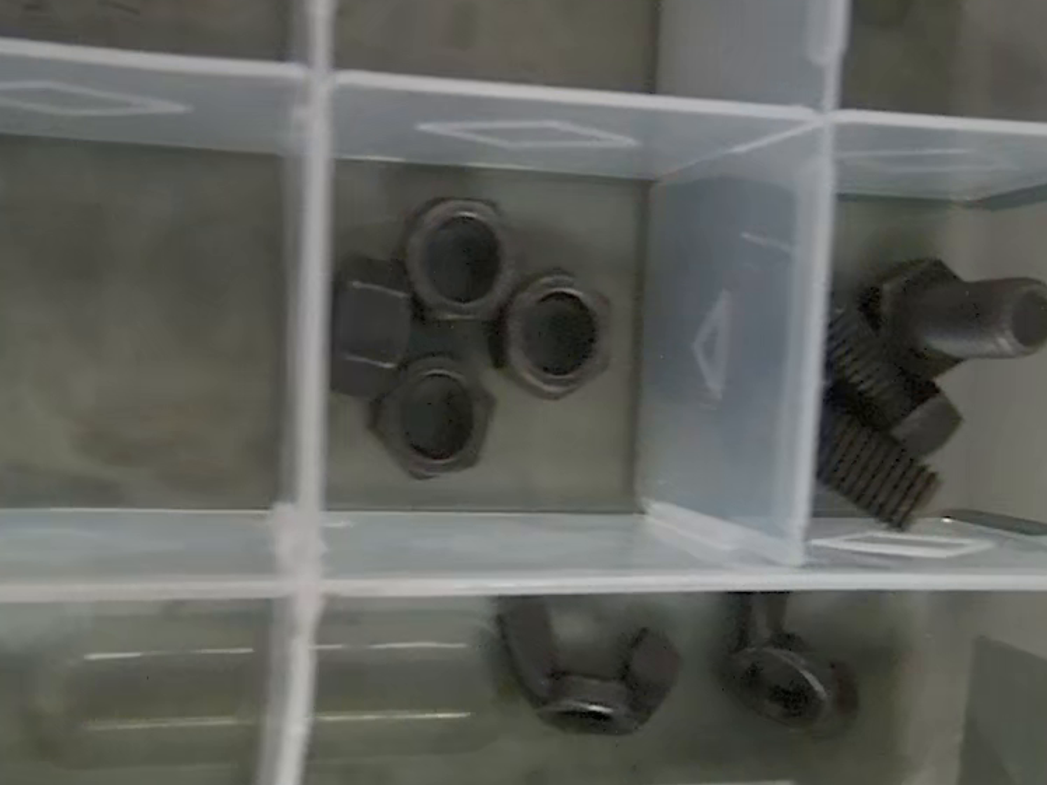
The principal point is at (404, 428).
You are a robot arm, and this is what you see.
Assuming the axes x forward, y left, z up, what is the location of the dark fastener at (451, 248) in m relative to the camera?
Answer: [0.173, -0.011, 0.040]
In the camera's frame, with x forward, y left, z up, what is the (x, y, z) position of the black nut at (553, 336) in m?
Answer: [0.179, -0.031, 0.026]
